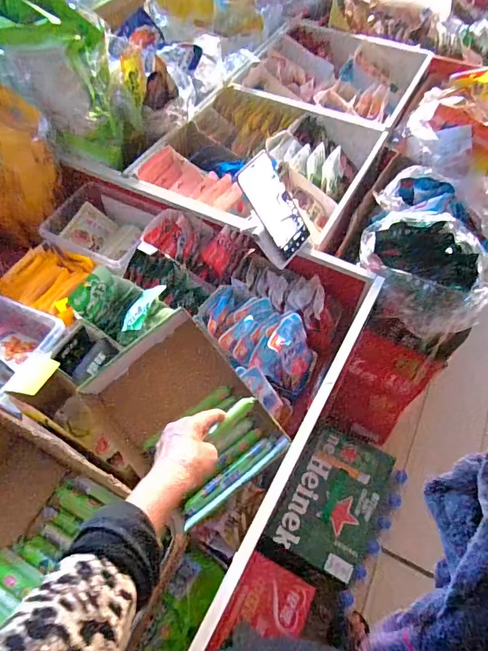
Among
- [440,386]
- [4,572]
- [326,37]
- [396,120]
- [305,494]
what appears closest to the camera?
[4,572]

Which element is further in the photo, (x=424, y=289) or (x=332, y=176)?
(x=332, y=176)

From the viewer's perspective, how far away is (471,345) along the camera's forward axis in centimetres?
162.7

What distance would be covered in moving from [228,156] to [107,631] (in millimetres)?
876

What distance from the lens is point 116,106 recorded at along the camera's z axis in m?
0.979

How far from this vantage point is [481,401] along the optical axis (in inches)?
58.74

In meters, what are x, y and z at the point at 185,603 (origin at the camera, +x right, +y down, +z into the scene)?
(-0.074, 0.352, 0.547)

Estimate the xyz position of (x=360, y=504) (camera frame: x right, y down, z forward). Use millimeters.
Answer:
(233, 358, 866)

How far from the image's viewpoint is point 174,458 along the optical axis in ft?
1.434

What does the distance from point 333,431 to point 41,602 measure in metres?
0.731

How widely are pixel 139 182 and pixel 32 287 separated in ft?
0.962

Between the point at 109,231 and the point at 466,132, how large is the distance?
0.800 m

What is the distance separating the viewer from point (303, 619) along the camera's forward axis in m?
0.783

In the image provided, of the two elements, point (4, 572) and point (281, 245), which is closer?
point (4, 572)

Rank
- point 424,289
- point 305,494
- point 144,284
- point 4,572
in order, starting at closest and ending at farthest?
point 4,572, point 424,289, point 144,284, point 305,494

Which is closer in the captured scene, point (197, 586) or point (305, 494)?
point (197, 586)

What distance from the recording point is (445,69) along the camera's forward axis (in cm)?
123.2

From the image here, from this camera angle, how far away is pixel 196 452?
18.15 inches

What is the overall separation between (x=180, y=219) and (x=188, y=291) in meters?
0.139

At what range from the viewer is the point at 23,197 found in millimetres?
850

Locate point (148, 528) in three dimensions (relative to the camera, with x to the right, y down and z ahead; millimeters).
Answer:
(-81, 171, 363)

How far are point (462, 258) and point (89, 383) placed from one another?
2.119 feet

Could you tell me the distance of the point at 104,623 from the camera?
299 mm
